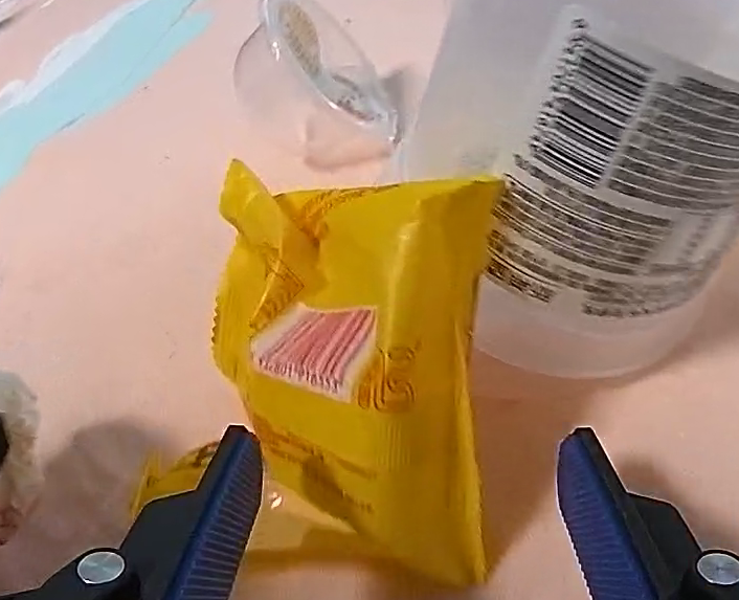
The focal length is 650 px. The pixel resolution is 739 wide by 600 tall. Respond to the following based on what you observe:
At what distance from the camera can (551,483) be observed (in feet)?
0.449

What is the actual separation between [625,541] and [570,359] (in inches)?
2.28

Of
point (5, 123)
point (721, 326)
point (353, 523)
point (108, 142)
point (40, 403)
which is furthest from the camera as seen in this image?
point (5, 123)

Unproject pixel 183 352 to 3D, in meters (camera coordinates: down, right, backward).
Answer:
(0.017, -0.059, -0.200)

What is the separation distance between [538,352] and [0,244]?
0.282 m

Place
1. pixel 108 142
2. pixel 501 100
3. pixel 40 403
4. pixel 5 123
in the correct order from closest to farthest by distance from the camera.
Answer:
pixel 501 100 → pixel 40 403 → pixel 108 142 → pixel 5 123

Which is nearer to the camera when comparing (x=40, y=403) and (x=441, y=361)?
(x=441, y=361)

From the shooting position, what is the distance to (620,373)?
140 millimetres

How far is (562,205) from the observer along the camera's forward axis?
0.343ft

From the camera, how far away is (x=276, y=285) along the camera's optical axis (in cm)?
14.5

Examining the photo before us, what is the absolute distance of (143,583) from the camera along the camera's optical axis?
78mm

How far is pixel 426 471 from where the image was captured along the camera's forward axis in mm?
116

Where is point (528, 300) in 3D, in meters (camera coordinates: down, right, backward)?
(0.000, 0.031, -0.125)

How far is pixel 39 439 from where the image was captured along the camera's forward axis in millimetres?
197

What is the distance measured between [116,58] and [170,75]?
0.312 ft

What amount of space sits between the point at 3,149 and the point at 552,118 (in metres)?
0.408

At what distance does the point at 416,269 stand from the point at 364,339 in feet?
0.056

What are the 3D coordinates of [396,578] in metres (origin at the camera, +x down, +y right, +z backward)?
(0.062, 0.005, -0.134)

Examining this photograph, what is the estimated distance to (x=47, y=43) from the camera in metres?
0.514

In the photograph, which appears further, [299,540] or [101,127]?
[101,127]

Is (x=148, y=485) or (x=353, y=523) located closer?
(x=353, y=523)

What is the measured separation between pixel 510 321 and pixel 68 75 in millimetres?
427

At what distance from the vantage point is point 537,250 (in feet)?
0.377
